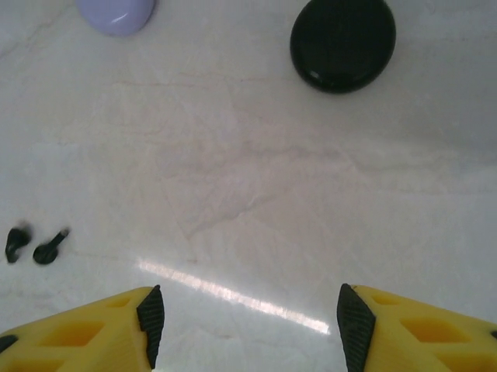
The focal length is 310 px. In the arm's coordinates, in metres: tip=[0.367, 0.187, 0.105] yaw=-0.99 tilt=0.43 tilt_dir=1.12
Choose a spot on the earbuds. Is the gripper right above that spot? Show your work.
Earbuds: pixel (51, 246)
Where the gripper would land: (284, 232)
Gap right in the image ≈ -0.169 m
Gap up in the image ≈ -0.018 m
Image right, in the arm's axes = (cos(yaw), sin(yaw)) = (cos(-0.99), sin(-0.99)) = (0.549, -0.836)
Image up, in the arm's axes = (-sin(yaw), cos(yaw)) = (0.836, 0.549)
Move = gap right × image right + gap up × image up = -0.169 × (0.549, -0.836) + (-0.018) × (0.836, 0.549) = (-0.108, 0.131) m
New position = tip + move = (0.367, 0.187) + (-0.108, 0.131) = (0.259, 0.318) m
Distance to move = √((-0.108)² + 0.131²) = 0.170 m
Lined up (within 0.02 m)? 0.170 ≥ 0.02, so no
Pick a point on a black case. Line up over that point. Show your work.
Black case: pixel (342, 43)
Where the gripper would land: (284, 232)
Gap right in the image ≈ 0.030 m
Gap up in the image ≈ 0.098 m
Image right, in the arm's axes = (cos(yaw), sin(yaw)) = (cos(-0.99), sin(-0.99)) = (0.549, -0.836)
Image up, in the arm's axes = (-sin(yaw), cos(yaw)) = (0.836, 0.549)
Move = gap right × image right + gap up × image up = 0.030 × (0.549, -0.836) + 0.098 × (0.836, 0.549) = (0.098, 0.029) m
New position = tip + move = (0.367, 0.187) + (0.098, 0.029) = (0.465, 0.216) m
Distance to move = √(0.098² + 0.029²) = 0.102 m
Lined up before moving (within 0.02 m)? 0.102 ≥ 0.02, so no
